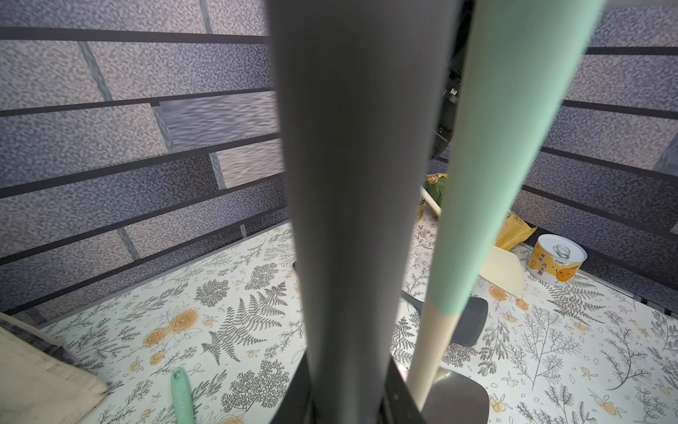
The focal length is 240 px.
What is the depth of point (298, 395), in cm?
7.0
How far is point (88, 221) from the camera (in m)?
0.407
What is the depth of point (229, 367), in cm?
34.1
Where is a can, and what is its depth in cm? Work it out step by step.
Position in the image: (556, 258)
Opposite edges: (545, 282), (567, 238)
Apparent span = √((567 - 545)² + (282 - 238)²) = 49 px
Real span ≈ 9.5 cm
Distance from the camera = focal length · real span / apparent span = 240 · 9.5 / 49 = 46.5 cm
